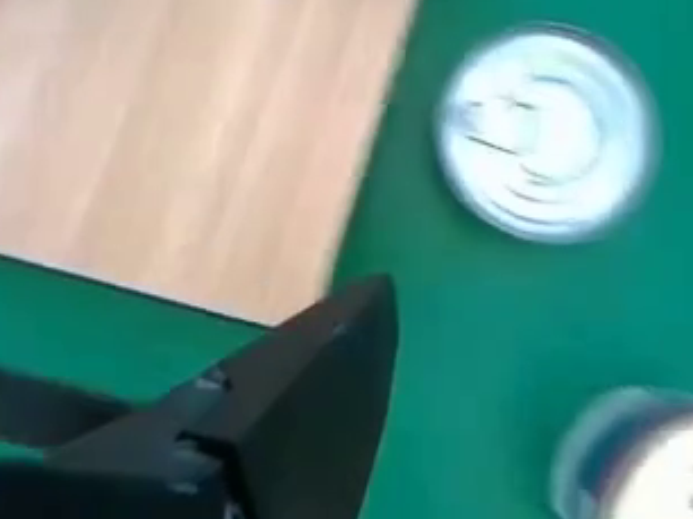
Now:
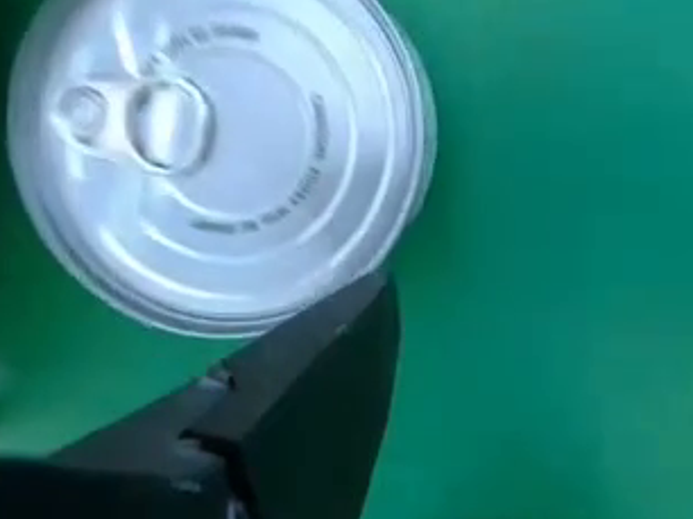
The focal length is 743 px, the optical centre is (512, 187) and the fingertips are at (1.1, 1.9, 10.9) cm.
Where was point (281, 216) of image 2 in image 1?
[573, 180]
